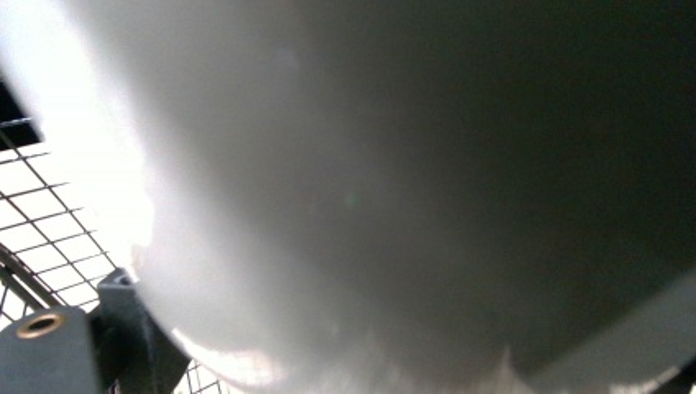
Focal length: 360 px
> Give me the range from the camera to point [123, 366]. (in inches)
about 2.6 in
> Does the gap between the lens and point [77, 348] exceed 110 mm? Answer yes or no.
no
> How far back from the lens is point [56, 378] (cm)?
about 5.1 cm
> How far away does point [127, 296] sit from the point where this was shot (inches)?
about 2.6 in
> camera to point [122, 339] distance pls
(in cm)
about 6.6 cm
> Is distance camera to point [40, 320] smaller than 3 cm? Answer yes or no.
no
